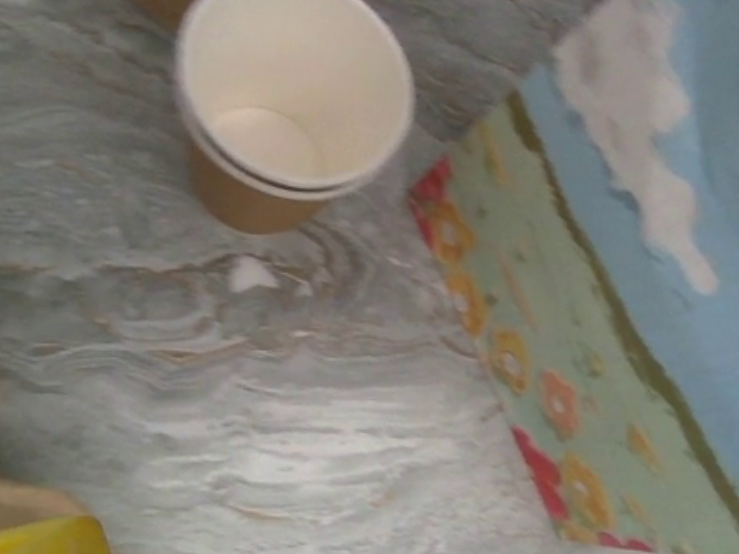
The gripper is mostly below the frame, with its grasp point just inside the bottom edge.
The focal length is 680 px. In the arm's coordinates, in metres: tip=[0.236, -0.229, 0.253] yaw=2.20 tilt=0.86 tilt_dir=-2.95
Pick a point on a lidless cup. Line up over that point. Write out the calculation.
Lidless cup: at (287, 99)
Where the gripper would land: (208, 521)
Gap right in the picture ~ 0.013 m
Gap up in the picture ~ 0.195 m
Picture right, in the arm's axes = (cos(yaw), sin(yaw)) = (cos(2.20), sin(2.20)) = (-0.589, 0.808)
Picture up, in the arm's axes = (-sin(yaw), cos(yaw)) = (-0.808, -0.589)
Move = gap right * picture right + gap up * picture up = 0.013 * (-0.589, 0.808) + 0.195 * (-0.808, -0.589) = (-0.165, -0.104) m
New position = tip + move = (0.236, -0.229) + (-0.165, -0.104) = (0.071, -0.333) m
Length of the move = sqrt((-0.165)**2 + (-0.104)**2) = 0.195 m
Lined up to begin with (within 0.02 m)? 0.195 >= 0.02, so no
